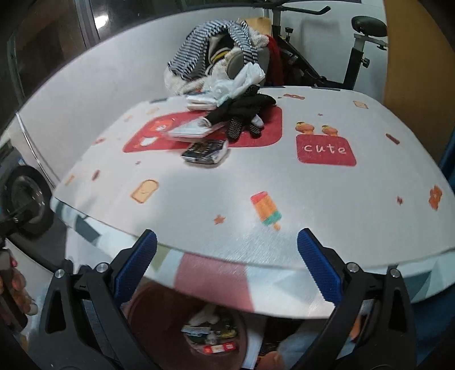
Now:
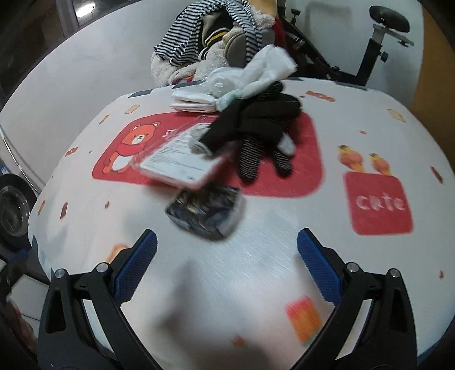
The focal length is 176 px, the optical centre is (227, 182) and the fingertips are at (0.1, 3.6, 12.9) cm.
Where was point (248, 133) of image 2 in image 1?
[234, 115]
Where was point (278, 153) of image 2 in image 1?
[252, 125]
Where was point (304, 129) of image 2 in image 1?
[275, 114]
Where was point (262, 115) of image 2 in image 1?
[243, 105]
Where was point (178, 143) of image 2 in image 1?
[191, 124]
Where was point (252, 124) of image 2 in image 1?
[237, 110]
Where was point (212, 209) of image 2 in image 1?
[210, 151]
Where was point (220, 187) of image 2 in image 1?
[215, 140]
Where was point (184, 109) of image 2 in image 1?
[195, 108]
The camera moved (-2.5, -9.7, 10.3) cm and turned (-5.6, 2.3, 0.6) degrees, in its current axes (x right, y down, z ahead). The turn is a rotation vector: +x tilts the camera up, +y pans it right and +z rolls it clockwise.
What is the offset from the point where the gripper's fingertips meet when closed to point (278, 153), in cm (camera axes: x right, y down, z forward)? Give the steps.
Same point in image 1: (252, 125)
Lens distortion: small
With the camera's turn undone = (252, 125) rotated by (5.6, -2.3, -0.6) degrees = (245, 105)
Shift in y = 105 - 153 = -48 px
Pixels from centre = 105 - 182 = -77 px
Depth = (focal length * move down - pixels from centre * move ahead) / shift = (176 * (-9.7) - (-77) * 10.3) / (-48) = (-1707.2 - (-793.1)) / (-48) = -914.1 / (-48) = 19.0 cm
Right of the camera ~ 5.7 cm
Down from the camera ~ -3.3 cm
Offset = (right, down, depth) - fingertips = (5.7, -3.3, 19.0) - (0.1, 3.6, 12.9) = (5.6, -6.9, 6.1) cm
Is that point where the fingertips would close? no
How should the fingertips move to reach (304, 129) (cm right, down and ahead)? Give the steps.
Same point in image 1: (275, 114)
Lens distortion: too large to triangulate
Depth ~ 22.2 cm
Right of the camera ~ 10.8 cm
Down from the camera ~ -7.5 cm
Offset = (right, down, depth) - fingertips = (10.8, -7.5, 22.2) - (0.1, 3.6, 12.9) = (10.7, -11.1, 9.3) cm
Is that point where the fingertips would close? no
